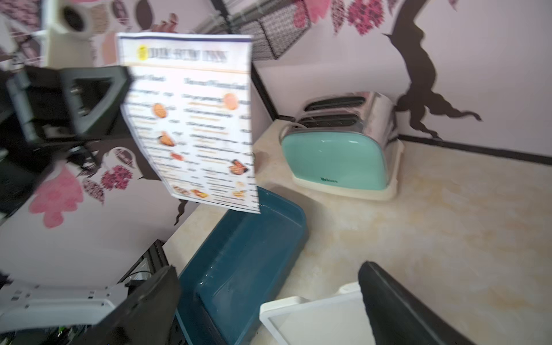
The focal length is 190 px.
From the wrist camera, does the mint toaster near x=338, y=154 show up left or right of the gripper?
right
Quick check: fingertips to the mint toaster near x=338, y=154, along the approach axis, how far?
33 cm
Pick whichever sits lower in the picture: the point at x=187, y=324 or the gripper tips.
the point at x=187, y=324
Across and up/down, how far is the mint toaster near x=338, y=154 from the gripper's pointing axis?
right 15 cm, down 8 cm
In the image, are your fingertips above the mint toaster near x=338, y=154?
no
